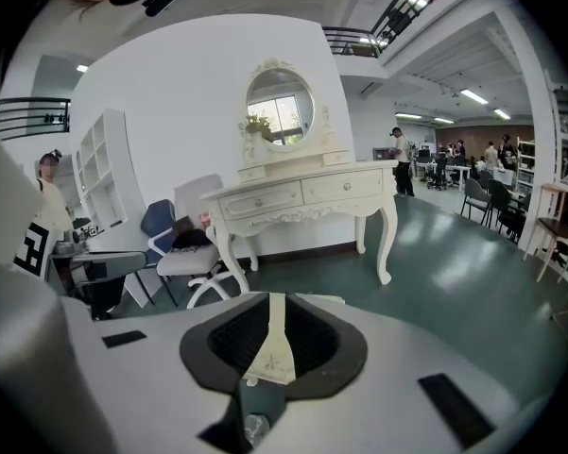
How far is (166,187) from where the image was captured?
1012mm

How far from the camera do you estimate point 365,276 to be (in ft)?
3.061

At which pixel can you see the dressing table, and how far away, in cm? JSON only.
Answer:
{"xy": [305, 201], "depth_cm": 65.1}

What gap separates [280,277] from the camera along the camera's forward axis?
1113mm

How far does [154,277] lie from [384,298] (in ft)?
6.376

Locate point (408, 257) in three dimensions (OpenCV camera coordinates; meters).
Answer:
(1.020, 0.250, 0.952)

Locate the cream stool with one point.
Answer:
(272, 358)

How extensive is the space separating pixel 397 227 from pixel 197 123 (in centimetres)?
213.2

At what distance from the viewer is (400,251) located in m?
1.040

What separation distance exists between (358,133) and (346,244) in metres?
3.590

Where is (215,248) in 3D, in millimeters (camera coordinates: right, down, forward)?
(-415, 133, 804)

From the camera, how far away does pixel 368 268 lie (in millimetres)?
988

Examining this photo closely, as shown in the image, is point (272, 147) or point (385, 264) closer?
point (385, 264)

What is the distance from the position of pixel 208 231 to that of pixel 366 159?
13.893ft

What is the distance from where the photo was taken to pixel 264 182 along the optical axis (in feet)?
1.950

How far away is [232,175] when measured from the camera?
98.4 centimetres

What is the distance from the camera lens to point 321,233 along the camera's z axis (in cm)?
117.4

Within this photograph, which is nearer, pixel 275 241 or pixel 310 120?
pixel 310 120

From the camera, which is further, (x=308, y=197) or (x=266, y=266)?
(x=266, y=266)
